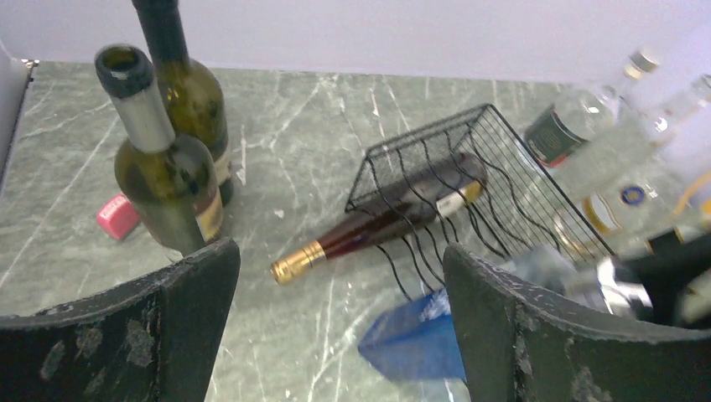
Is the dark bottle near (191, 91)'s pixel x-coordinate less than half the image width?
yes
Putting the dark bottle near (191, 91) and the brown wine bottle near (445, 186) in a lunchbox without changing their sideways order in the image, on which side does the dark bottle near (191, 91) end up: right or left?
left
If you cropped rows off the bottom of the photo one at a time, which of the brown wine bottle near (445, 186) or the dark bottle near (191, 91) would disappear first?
the brown wine bottle
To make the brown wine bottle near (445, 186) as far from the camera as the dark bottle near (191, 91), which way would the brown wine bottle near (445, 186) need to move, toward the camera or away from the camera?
toward the camera
